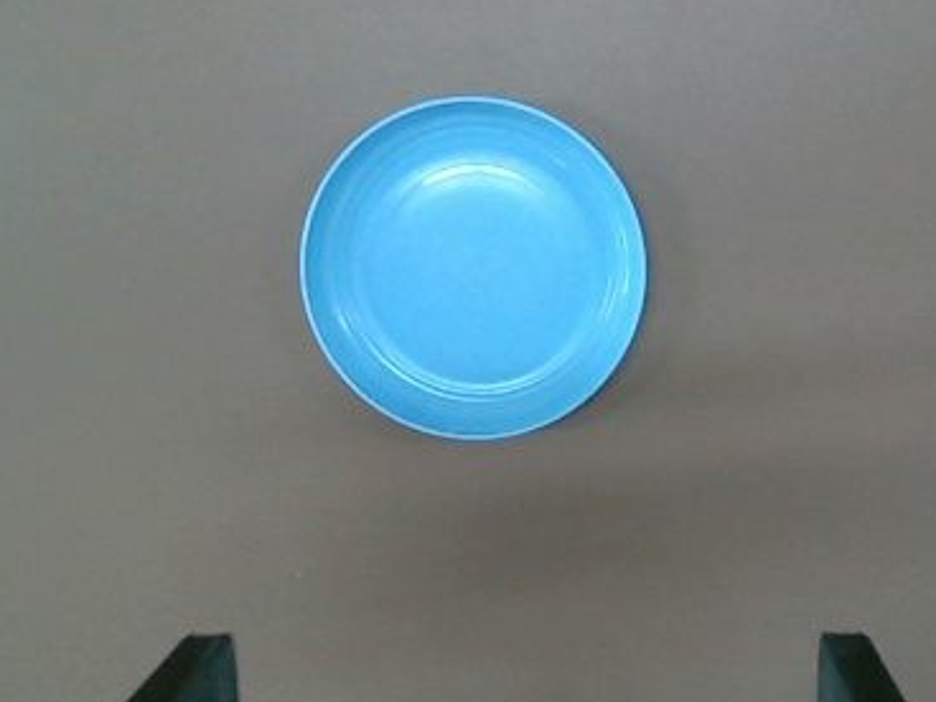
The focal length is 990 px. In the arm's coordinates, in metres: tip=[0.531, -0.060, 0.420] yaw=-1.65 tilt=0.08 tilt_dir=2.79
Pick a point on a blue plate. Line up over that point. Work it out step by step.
Blue plate: at (474, 253)
Where the gripper would land: (591, 272)
Offset right in the image ≈ -0.069 m
Offset up in the image ≈ 0.013 m
Image right, in the arm's axes = (cos(yaw), sin(yaw)) = (cos(-1.65), sin(-1.65)) = (-0.079, -0.997)
Image up, in the arm's axes = (-sin(yaw), cos(yaw)) = (0.997, -0.079)
Move = offset right · image right + offset up · image up = -0.069 · (-0.079, -0.997) + 0.013 · (0.997, -0.079) = (0.018, 0.068) m
Target = tip + move = (0.531, -0.060) + (0.018, 0.068) = (0.549, 0.008) m
Distance to move = √(0.018² + 0.068²) = 0.070 m
Lined up before the move (within 0.02 m)? 0.070 ≥ 0.02, so no
